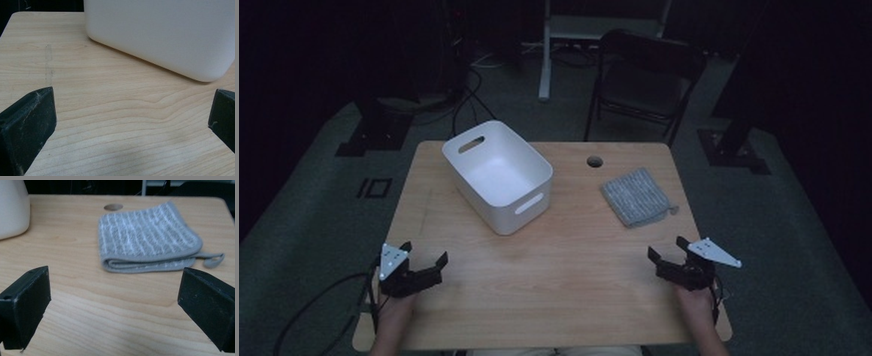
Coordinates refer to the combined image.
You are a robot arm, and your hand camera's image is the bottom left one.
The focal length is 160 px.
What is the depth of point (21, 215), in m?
0.327
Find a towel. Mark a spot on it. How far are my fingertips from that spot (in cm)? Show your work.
Where the fingertips would meet: pixel (110, 277), depth ≈ 11.2 cm
Towel: pixel (147, 238), depth ≈ 25.2 cm
Ahead = object depth - fingertip depth = 25.2 - 11.2 = 14.0 cm
Right of the fingertips ≈ 7.0 cm
Down from the fingertips ≈ -5.3 cm
Total distance = sqrt(ahead^2 + right^2 + down^2) = sqrt(14.0^2 + 7.0^2 + (-5.3)^2) = 16.5 cm
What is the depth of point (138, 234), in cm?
26.3
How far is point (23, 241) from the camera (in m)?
0.326
